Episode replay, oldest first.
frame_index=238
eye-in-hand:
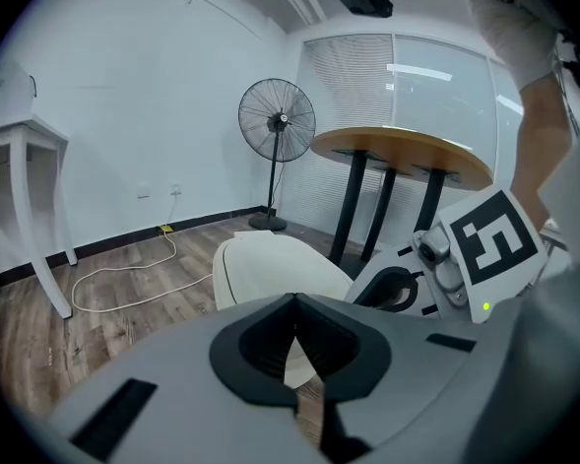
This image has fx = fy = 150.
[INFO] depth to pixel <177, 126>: 0.86 m.
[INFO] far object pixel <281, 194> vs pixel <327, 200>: Pixel <281, 194>.
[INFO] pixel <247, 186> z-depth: 1.70 m.
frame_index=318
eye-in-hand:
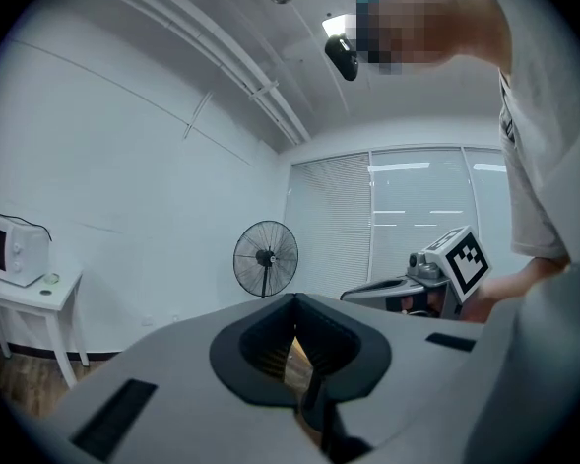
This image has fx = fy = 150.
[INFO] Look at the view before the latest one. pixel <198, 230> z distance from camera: 1.26 m.
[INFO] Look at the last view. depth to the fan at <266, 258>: 1.57 m.
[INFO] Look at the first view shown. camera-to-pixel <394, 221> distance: 1.28 m.
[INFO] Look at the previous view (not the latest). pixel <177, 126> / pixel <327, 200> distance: 1.56 m.
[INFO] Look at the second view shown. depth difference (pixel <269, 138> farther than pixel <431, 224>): 0.97 m.
